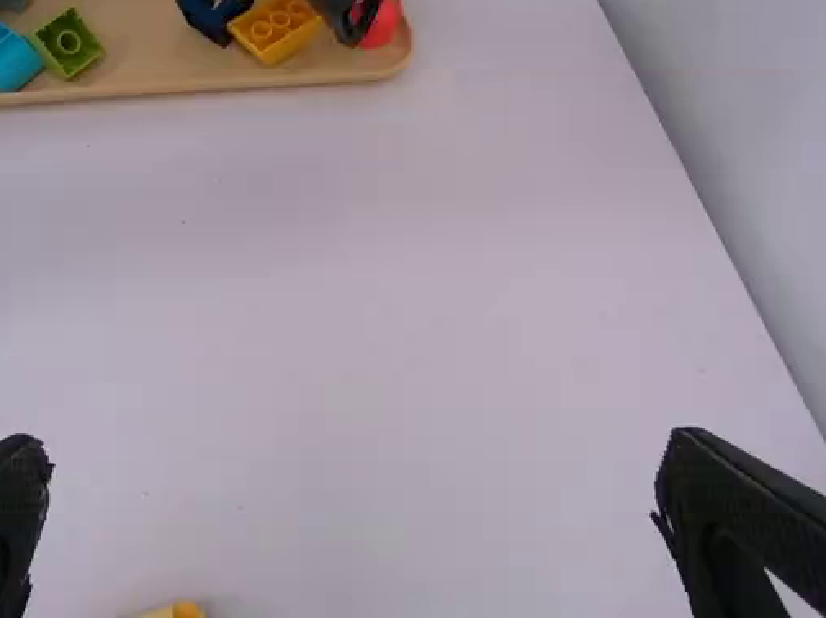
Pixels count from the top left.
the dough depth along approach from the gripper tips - No dough in view
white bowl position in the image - Not in this picture
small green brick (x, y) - (69, 44)
